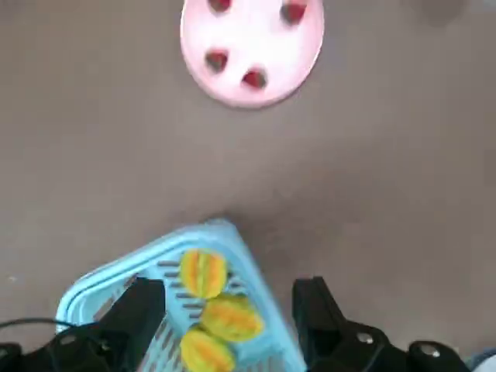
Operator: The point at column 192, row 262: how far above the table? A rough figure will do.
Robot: 6 centimetres
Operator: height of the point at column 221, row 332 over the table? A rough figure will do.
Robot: 6 centimetres
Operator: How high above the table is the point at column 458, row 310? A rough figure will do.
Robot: 0 centimetres
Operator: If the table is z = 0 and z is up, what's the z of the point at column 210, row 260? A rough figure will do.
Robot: 7 centimetres
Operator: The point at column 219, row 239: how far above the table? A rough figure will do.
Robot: 18 centimetres
